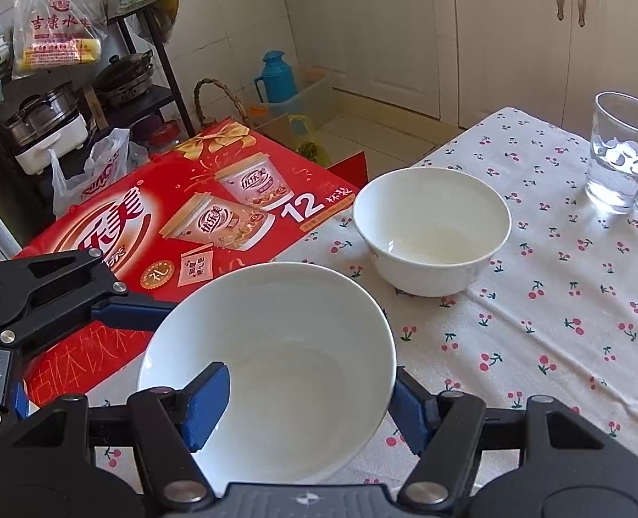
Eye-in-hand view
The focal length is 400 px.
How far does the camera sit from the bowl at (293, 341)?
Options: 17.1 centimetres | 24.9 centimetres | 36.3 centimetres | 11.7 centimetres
17.1 centimetres

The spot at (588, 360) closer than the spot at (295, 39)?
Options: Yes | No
Yes

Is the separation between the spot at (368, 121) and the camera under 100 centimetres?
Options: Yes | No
No

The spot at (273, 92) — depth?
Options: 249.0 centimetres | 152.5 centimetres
152.5 centimetres

